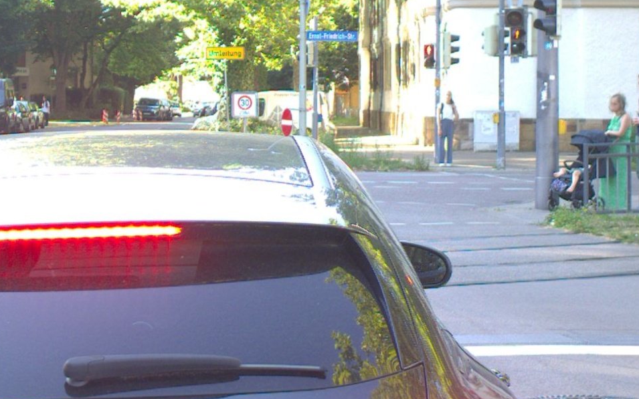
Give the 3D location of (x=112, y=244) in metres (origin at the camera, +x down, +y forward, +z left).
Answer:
(0.08, 3.96, 0.36)

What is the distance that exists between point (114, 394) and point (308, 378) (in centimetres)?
34

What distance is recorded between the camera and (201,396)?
3775 mm

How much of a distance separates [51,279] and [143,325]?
0.93 ft

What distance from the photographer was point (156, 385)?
3849 millimetres

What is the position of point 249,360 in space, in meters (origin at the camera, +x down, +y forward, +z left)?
(0.27, 3.86, 0.12)

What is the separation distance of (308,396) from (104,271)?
0.52 meters

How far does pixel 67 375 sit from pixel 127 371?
102 mm

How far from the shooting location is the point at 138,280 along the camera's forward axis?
4088mm

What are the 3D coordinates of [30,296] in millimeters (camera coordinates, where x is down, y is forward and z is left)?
(170, 4025, 509)

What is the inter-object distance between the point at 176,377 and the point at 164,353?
1.8 inches

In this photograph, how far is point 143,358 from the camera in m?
3.89

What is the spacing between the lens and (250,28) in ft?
221

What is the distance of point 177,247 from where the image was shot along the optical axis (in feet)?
13.2

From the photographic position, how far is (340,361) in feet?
12.8

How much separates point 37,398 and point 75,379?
2.8 inches

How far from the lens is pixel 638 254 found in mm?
22876

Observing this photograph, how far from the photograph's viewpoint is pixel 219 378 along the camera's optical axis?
3.84m
